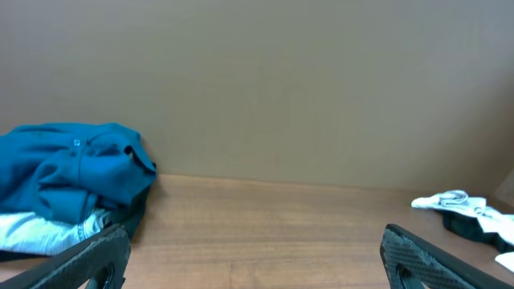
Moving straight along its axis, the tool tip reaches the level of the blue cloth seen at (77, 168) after 24.9 cm.
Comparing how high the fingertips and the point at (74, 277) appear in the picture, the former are higher.
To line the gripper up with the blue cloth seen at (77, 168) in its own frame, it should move 26.0 cm to the left and 12.3 cm down.
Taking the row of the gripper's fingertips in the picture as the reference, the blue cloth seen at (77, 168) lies above it.
